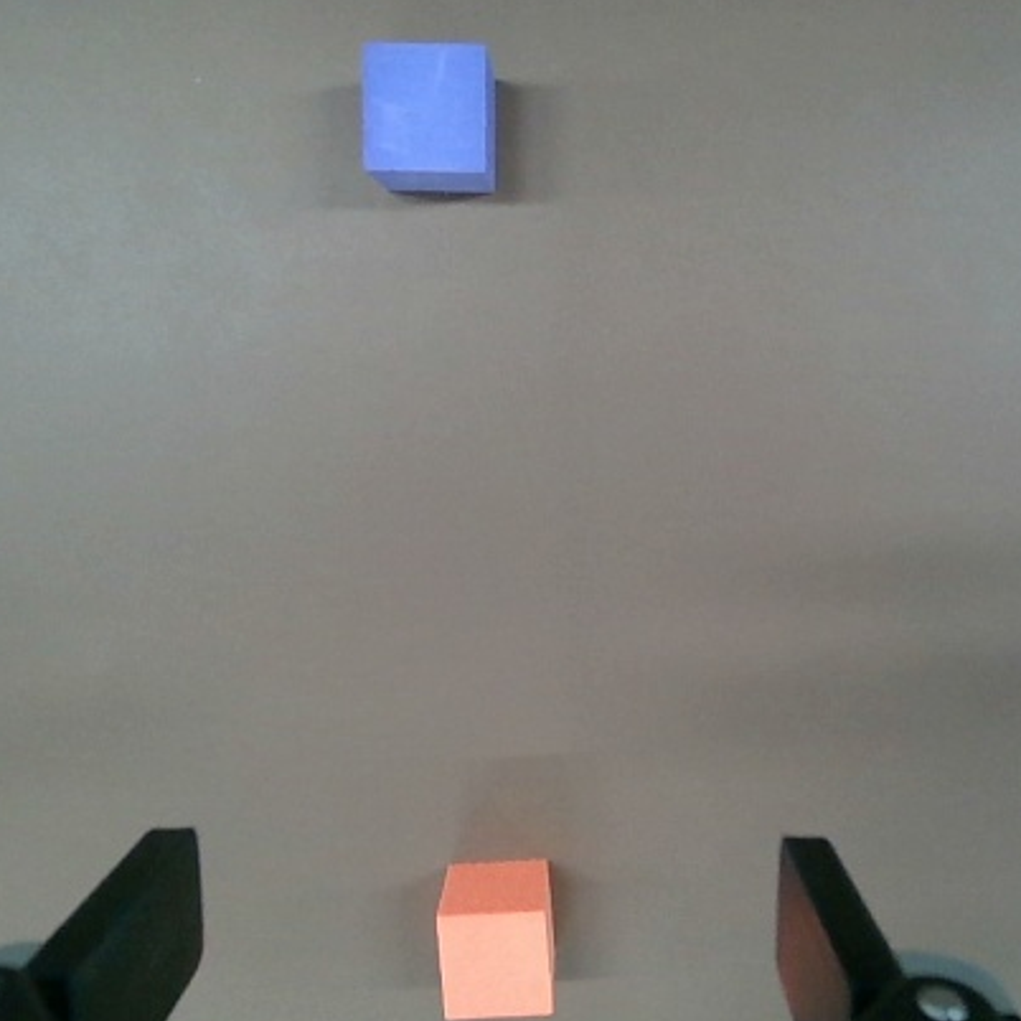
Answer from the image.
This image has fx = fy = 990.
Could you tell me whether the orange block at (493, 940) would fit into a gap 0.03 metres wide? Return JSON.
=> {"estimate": false}
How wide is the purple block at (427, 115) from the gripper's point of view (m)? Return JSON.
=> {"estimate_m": 0.065}
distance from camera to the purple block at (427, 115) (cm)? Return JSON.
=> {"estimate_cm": 47.2}
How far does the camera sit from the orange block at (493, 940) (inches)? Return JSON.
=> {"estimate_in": 21.3}
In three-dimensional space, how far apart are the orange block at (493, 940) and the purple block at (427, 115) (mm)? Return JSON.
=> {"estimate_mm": 435}
